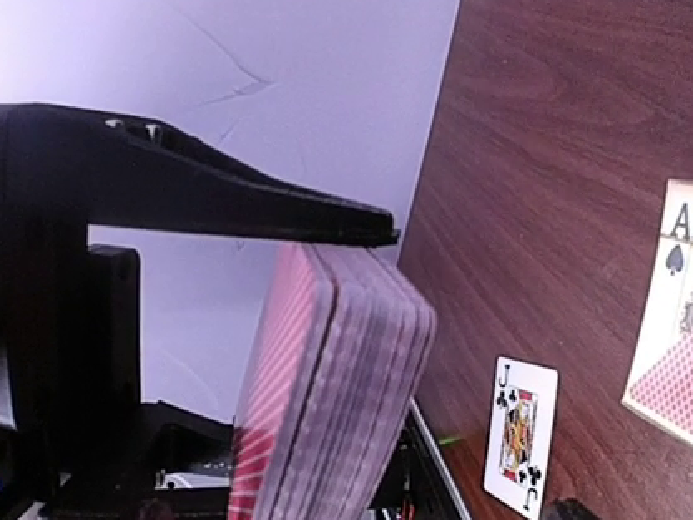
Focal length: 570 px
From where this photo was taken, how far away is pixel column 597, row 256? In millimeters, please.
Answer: approximately 260 mm
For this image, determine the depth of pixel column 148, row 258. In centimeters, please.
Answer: approximately 55.2 cm
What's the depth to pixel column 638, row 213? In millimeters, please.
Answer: approximately 232 mm
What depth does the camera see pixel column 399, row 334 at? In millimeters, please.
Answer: approximately 77 mm
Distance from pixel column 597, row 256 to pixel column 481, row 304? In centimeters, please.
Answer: approximately 11.9 cm
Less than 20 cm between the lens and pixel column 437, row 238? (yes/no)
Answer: no
